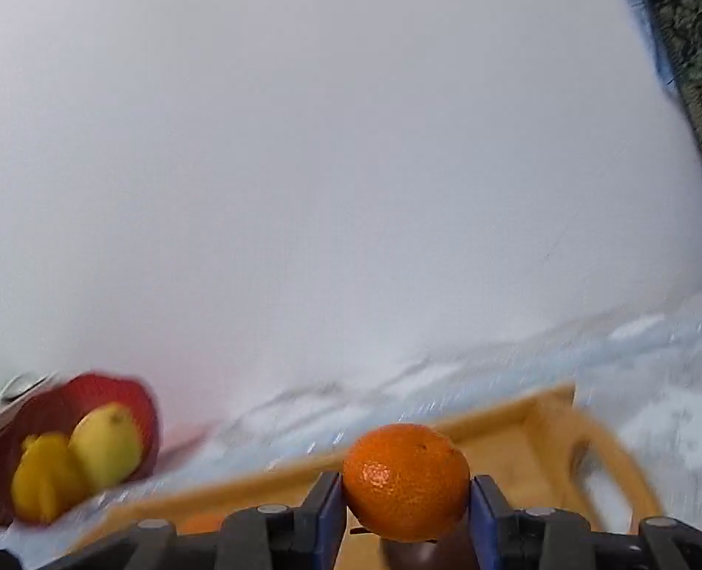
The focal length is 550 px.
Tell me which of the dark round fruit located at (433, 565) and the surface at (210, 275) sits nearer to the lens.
The dark round fruit located at (433, 565)
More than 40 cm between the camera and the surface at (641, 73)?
Yes
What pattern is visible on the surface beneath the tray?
The surface has a mottled, marble-like pattern in white and grey-blue tones.
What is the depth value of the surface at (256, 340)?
~70.4 cm
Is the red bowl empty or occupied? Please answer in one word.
Occupied
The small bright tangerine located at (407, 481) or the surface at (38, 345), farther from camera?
The surface at (38, 345)
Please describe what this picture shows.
A gripper holds an orange citrus fruit in front of a wooden tray, with a red bowl of yellowish fruit to the left and a pale wall behind.
